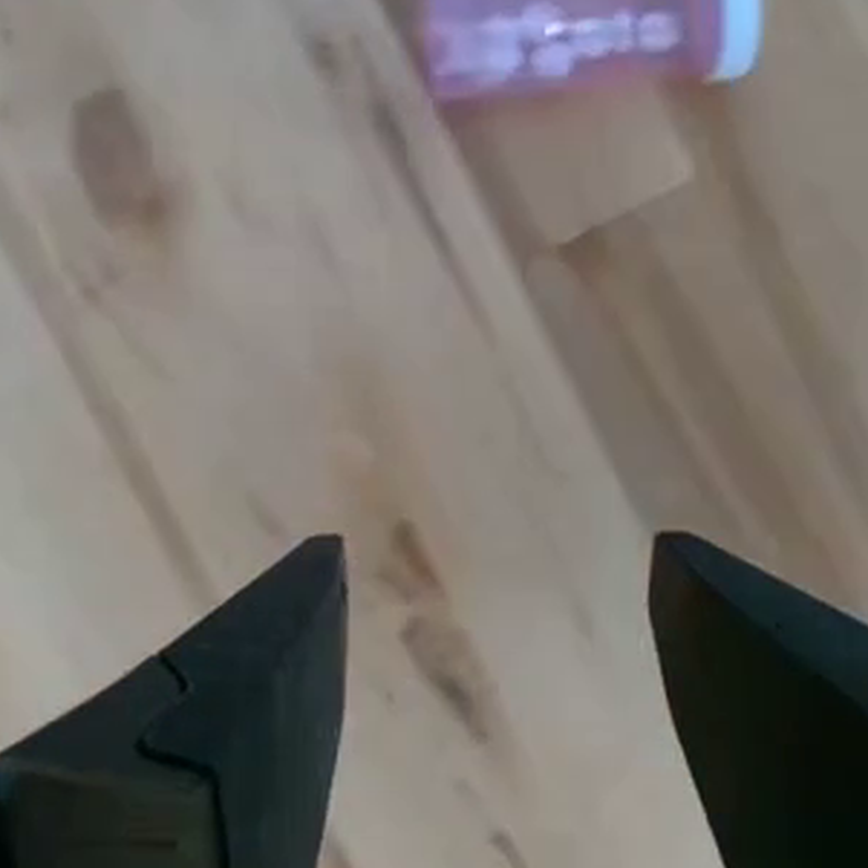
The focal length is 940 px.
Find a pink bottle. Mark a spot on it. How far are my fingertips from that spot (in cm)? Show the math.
Where the fingertips would meet: pixel (516, 568), depth ≈ 10.9 cm
Pink bottle: pixel (653, 18), depth ≈ 19.1 cm
Ahead = object depth - fingertip depth = 19.1 - 10.9 = 8.2 cm
Right of the fingertips ≈ 3.6 cm
Down from the fingertips ≈ -9.9 cm
Straight-line distance = √(ahead² + right² + down²) = √(8.2² + 3.6² + (-9.9)²) = 13.3 cm
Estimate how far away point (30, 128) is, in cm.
19.7
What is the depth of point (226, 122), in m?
0.197
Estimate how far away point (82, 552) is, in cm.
20.1
